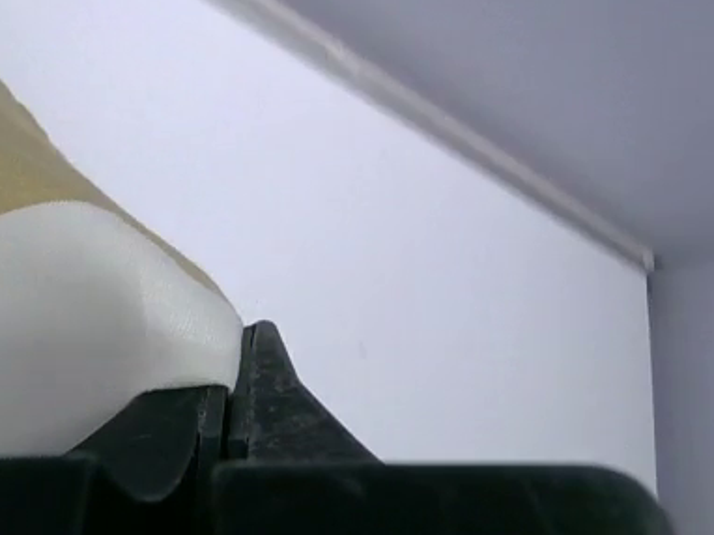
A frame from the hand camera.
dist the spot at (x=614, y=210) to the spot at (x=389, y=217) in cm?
~35.4 centimeters

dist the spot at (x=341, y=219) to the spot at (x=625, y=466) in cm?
~43.5 centimeters

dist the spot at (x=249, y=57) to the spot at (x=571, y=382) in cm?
~43.1 centimeters

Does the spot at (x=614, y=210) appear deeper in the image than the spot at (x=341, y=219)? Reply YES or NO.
YES

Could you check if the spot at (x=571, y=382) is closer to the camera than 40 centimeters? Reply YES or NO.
NO

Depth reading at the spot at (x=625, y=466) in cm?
~76.2 centimeters

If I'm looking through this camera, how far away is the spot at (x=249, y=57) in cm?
~48.4 centimeters

